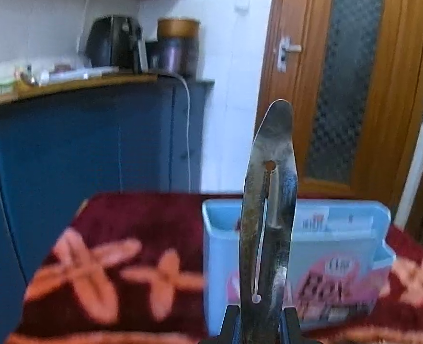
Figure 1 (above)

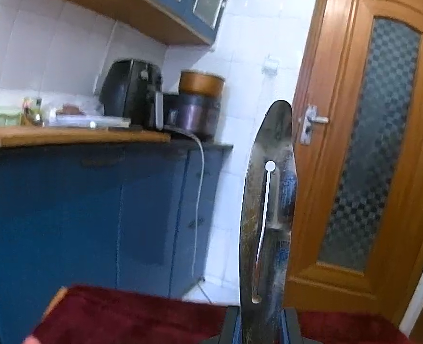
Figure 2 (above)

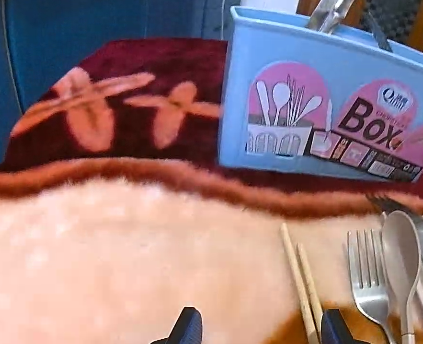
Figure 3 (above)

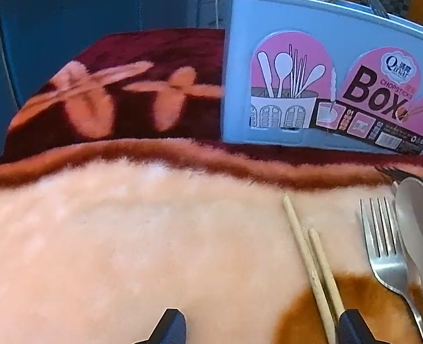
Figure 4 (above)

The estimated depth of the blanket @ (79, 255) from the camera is 136 millimetres.
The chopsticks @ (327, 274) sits 125 millimetres from the camera.
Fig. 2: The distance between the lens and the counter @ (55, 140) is 550 millimetres.
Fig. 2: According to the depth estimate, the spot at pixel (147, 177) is 965 millimetres from the camera.
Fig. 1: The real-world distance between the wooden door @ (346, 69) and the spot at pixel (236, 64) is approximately 572 millimetres.
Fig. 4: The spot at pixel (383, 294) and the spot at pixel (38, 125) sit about 292 millimetres from each other.
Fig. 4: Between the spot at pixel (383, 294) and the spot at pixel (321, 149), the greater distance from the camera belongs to the spot at pixel (321, 149).
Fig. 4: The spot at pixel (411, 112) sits 187 millimetres from the camera.
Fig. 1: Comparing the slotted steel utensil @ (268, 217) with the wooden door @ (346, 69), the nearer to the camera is the slotted steel utensil.
